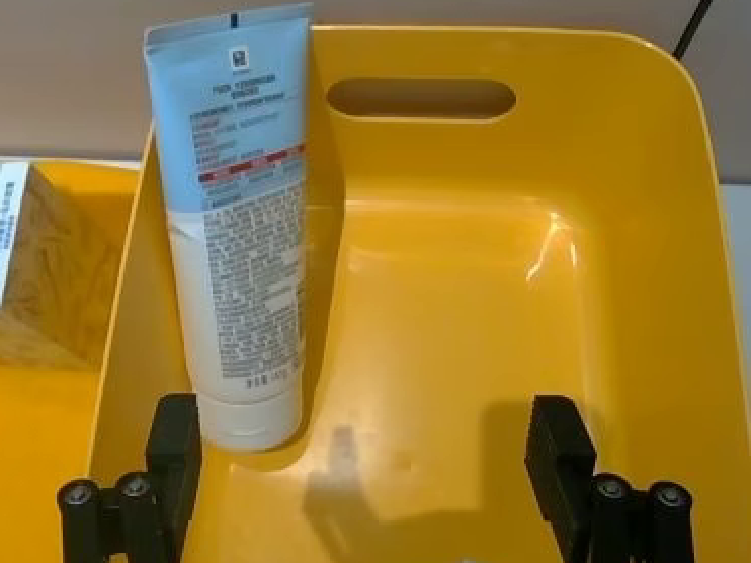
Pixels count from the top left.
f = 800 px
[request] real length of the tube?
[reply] approx. 6.8 inches
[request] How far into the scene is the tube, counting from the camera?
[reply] approx. 11.1 inches
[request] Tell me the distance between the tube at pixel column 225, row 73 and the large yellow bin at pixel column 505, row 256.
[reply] approx. 7.1 inches
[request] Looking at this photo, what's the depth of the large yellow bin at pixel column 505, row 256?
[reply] approx. 15.5 inches
